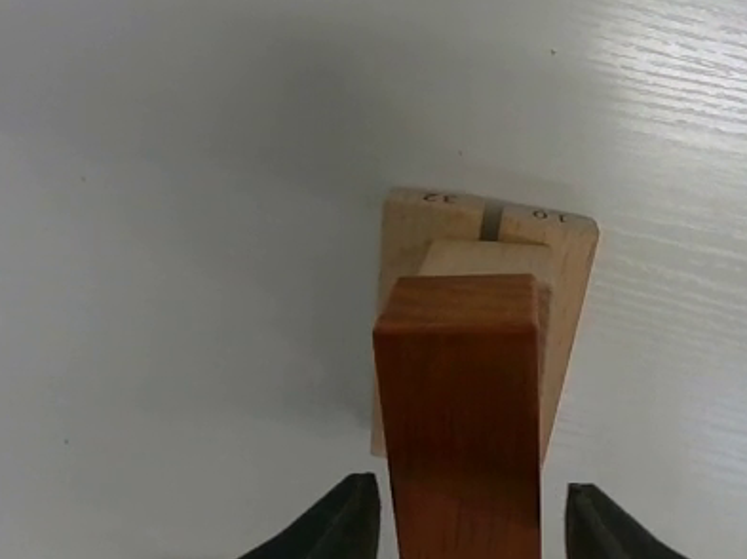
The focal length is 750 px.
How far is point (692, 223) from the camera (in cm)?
19.2
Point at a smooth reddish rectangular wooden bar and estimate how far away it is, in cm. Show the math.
Location: (455, 337)
Edge pixels: (385, 431), (539, 430)
Size in pixels = √((539 − 385)² + (431 − 430)²) = 154 px
Real size ≈ 2.9 cm
Distance = focal length × real size / size in pixels = 750 × 2.9 / 154 = 14.1 cm
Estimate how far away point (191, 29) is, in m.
0.179
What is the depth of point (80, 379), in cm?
22.5
